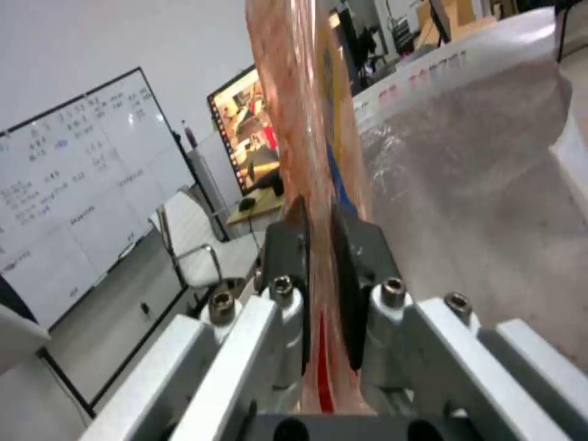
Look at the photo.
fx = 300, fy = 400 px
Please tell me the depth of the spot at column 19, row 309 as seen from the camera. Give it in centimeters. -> Around 119.2cm
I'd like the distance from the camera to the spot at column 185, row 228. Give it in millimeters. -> Around 2360mm
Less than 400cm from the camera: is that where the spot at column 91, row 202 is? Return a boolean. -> True
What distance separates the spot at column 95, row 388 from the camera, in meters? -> Around 2.318m
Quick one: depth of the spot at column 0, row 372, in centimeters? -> Around 120.0cm
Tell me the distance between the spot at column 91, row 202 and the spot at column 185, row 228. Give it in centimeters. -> Around 76.1cm
